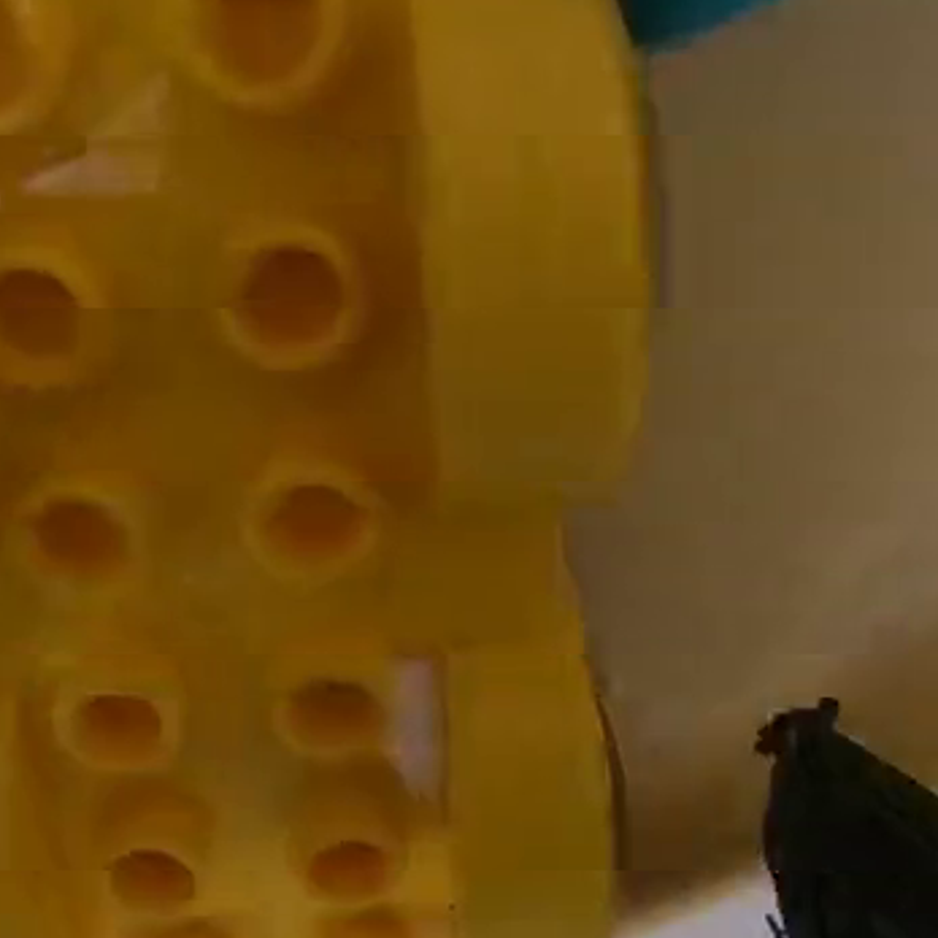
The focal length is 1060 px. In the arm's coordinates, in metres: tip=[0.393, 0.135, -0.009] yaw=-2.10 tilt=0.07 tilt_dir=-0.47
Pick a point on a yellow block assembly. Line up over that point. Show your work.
Yellow block assembly: pixel (144, 260)
Where the gripper would land: (331, 788)
Error right in the picture ≈ -0.011 m
Error up in the picture ≈ 0.052 m
Picture right, in the arm's axes = (cos(yaw), sin(yaw)) = (cos(-2.10), sin(-2.10)) = (-0.505, -0.863)
Picture up, in the arm's axes = (-sin(yaw), cos(yaw)) = (0.863, -0.505)
Move = error right * picture right + error up * picture up = -0.011 * (-0.505, -0.863) + 0.052 * (0.863, -0.505) = (0.050, -0.017) m
New position = tip + move = (0.393, 0.135) + (0.050, -0.017) = (0.443, 0.118) m
Length of the move = sqrt(0.050^2 + (-0.017)^2) = 0.053 m
Already lined up (within 0.02 m)? 0.053 >= 0.02, so no
